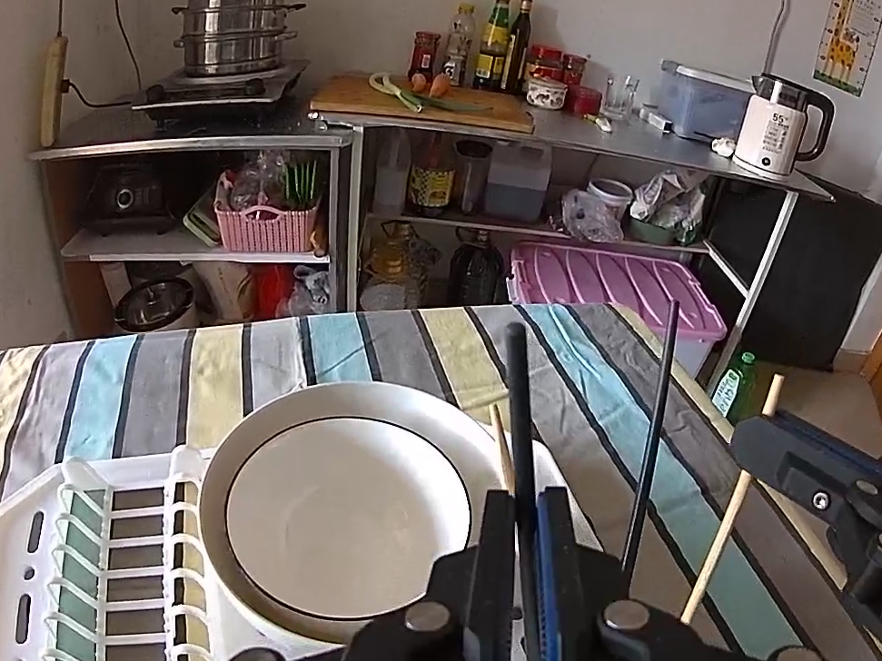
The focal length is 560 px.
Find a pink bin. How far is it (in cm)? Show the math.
Position in the image: (604, 283)
Edges: (514, 247), (724, 334)
Span in the image = √((724 - 514)² + (334 - 247)²) = 227 px
Physical span ≈ 54.8 cm
Depth = focal length · physical span / span in the image = 560 · 54.8 / 227 = 135.2 cm
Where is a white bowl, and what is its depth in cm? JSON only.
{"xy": [341, 519], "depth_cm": 24.8}
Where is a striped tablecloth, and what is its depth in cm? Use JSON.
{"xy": [104, 383], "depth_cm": 32.9}
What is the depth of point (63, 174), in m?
0.814
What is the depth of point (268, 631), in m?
0.176
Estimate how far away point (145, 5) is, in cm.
90.8
